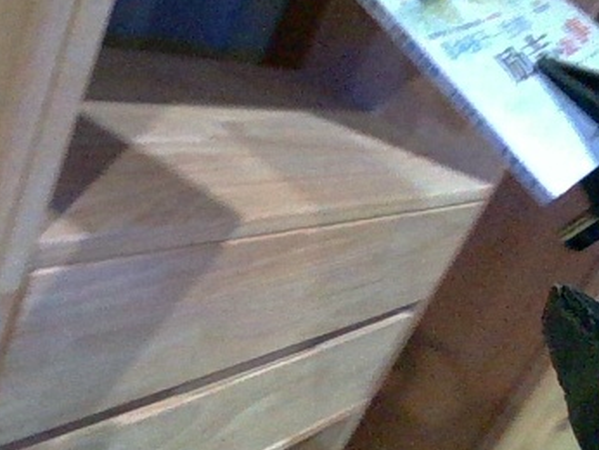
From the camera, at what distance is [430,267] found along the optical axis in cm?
76.7

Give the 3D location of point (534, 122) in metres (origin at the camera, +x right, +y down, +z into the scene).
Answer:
(0.108, -0.049, 0.336)

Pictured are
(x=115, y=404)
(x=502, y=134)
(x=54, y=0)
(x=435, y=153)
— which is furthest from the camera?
(x=435, y=153)

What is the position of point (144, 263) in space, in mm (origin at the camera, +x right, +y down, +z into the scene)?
(-90, 23, 398)

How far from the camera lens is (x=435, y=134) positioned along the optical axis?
2.566ft

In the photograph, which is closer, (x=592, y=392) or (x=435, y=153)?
(x=592, y=392)

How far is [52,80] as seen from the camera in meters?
0.276

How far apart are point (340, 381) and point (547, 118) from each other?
48.9cm

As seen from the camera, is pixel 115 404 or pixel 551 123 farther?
pixel 115 404

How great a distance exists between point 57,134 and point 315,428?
591 millimetres

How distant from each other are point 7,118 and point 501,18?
25.6 centimetres

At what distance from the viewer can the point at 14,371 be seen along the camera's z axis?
36.7cm

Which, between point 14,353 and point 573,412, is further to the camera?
point 14,353

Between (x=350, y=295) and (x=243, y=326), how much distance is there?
14.8cm

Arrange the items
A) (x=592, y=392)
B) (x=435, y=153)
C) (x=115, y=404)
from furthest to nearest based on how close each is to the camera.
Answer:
(x=435, y=153)
(x=115, y=404)
(x=592, y=392)

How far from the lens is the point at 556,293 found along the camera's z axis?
10.7 centimetres

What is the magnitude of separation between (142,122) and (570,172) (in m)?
0.314

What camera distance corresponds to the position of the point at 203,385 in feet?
1.823

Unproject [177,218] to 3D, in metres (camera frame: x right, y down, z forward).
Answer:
(-0.073, -0.004, 0.408)

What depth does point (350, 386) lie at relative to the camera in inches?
31.83

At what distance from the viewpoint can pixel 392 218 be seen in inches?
24.37

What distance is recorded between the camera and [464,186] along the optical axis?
28.63 inches

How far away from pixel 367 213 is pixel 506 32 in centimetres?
23.5
